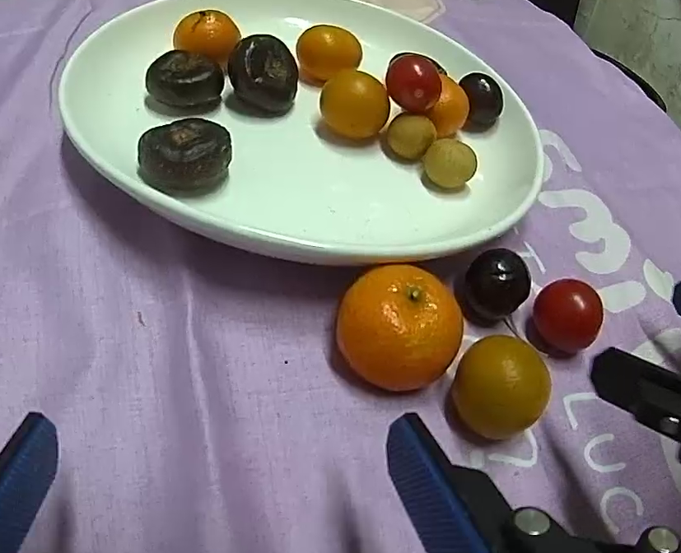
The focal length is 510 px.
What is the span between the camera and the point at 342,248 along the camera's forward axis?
171mm

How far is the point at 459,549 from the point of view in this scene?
3.16 inches

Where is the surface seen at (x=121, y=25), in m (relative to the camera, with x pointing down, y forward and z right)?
(-0.152, 0.255, -0.123)

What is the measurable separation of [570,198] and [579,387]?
13.0cm

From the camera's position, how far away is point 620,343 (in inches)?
8.75

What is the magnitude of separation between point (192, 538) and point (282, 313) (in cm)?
9.0

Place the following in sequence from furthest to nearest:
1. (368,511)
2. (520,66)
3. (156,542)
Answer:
(520,66) > (368,511) > (156,542)

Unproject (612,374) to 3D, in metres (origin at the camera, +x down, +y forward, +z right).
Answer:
(0.032, 0.154, 0.095)

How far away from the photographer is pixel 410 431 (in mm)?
113

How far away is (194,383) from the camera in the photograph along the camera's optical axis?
16.3 centimetres

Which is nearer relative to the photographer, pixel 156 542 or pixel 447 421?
pixel 156 542

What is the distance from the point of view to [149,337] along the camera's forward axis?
170 mm

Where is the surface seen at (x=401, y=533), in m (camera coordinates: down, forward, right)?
(0.082, 0.148, 0.023)

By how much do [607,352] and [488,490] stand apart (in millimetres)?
93

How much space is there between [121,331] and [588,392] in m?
0.20

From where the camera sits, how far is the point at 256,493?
0.14m

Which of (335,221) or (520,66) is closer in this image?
(335,221)

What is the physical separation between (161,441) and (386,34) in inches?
11.87

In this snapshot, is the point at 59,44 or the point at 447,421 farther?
the point at 59,44

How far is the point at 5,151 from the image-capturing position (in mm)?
211

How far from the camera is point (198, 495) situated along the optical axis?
139mm

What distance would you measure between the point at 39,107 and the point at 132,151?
84 millimetres

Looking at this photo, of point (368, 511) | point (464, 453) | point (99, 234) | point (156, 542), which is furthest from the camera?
point (99, 234)
